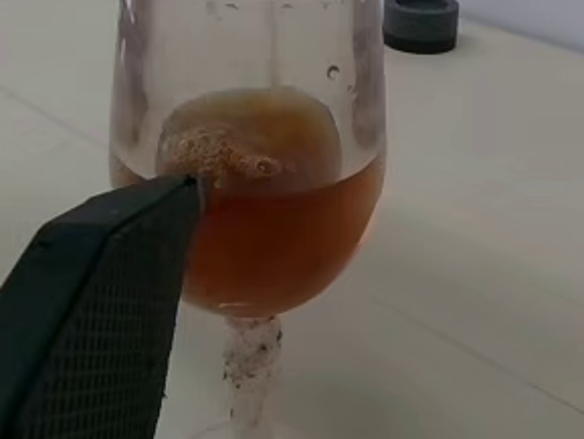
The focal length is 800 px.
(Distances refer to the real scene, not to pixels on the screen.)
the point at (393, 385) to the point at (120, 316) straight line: 9.6 inches.
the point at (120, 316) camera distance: 3.1 inches.
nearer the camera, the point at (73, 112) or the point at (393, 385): The point at (393, 385).
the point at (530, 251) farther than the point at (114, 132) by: 7.6 inches.
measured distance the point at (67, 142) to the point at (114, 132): 12.0 inches.
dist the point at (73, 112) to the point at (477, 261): 11.2 inches.
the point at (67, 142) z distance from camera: 19.0 inches.
